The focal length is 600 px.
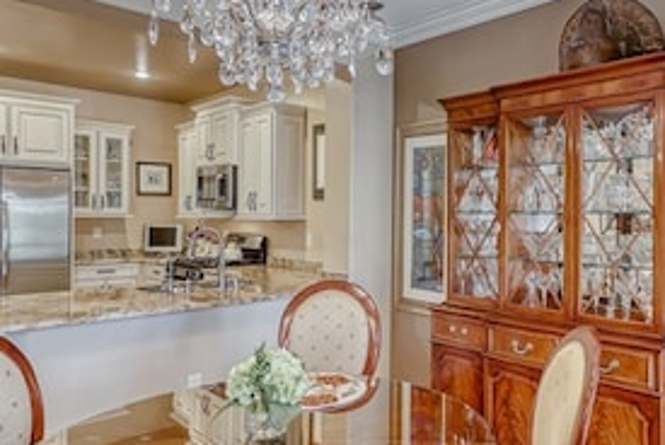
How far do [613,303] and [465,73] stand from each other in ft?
5.75

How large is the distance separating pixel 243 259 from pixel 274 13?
168 inches

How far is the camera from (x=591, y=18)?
2.73m

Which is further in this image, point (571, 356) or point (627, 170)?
point (627, 170)

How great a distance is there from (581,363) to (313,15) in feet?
4.69

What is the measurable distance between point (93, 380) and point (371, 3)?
241cm

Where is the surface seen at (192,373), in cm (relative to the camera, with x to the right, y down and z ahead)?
(-77, 89, 373)

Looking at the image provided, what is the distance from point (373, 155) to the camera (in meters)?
4.12

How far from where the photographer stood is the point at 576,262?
2.67 metres

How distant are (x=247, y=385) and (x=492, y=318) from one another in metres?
1.60

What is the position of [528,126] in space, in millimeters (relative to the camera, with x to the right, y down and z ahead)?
(1051, -503, 2989)

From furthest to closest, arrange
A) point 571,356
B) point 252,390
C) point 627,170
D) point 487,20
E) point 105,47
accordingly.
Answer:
point 105,47
point 487,20
point 627,170
point 252,390
point 571,356

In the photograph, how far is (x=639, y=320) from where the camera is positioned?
2.47 m

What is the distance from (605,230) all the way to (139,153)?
5.54 metres

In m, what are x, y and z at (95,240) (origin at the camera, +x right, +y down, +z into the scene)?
(-2.39, 0.20, 6.94)

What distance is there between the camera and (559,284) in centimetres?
282

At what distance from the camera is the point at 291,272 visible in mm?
5784

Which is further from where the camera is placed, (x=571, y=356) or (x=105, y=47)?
(x=105, y=47)

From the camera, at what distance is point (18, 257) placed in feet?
18.6

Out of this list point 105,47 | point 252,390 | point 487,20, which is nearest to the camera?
point 252,390

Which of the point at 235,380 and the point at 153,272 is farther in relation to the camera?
the point at 153,272

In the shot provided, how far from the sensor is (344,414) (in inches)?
82.3

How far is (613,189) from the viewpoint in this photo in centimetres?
259
